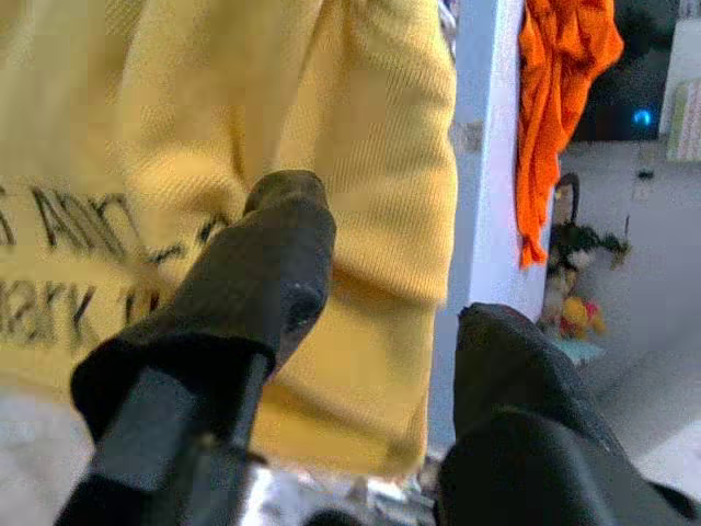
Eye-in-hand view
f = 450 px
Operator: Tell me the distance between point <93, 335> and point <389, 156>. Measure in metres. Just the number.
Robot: 0.098
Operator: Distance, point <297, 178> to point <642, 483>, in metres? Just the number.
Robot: 0.084
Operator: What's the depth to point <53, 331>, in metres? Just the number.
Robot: 0.125
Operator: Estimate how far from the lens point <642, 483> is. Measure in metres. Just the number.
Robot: 0.074
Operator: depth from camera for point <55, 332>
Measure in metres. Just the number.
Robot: 0.125
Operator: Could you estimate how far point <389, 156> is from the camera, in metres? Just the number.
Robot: 0.109
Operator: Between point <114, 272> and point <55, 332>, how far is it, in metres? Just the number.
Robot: 0.025
